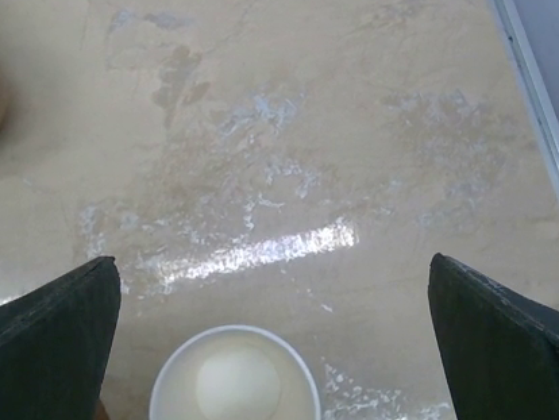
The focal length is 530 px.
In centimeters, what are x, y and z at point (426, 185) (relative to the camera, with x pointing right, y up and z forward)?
(12.1, 2.0, 43.8)

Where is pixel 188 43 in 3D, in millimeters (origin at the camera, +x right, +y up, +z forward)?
(-78, 143, 454)

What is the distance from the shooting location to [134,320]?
404 millimetres

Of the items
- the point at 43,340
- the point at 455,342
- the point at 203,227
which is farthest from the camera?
the point at 203,227

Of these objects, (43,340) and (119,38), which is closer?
(43,340)

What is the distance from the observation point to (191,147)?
43.5cm

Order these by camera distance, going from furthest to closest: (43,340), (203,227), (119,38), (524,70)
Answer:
(524,70) > (119,38) > (203,227) > (43,340)

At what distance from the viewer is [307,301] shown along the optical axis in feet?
1.36

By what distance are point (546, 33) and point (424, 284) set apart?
10.58 inches

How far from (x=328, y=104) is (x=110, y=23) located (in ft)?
0.66

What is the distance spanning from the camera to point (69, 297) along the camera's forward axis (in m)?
0.11

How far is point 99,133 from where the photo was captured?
0.43 meters

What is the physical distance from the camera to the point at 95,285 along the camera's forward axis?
128 millimetres

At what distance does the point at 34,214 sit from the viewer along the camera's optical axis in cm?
41.7

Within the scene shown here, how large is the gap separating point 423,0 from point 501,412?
0.45m

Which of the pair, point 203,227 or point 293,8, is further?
point 293,8

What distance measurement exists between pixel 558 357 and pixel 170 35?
1.424 ft

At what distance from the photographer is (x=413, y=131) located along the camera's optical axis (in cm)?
44.7

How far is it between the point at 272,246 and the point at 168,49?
191mm

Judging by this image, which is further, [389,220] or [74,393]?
[389,220]

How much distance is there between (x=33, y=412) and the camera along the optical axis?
0.316ft

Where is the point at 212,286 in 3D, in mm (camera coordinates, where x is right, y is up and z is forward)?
(-52, -59, 412)

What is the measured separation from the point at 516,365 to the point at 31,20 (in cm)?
47.9
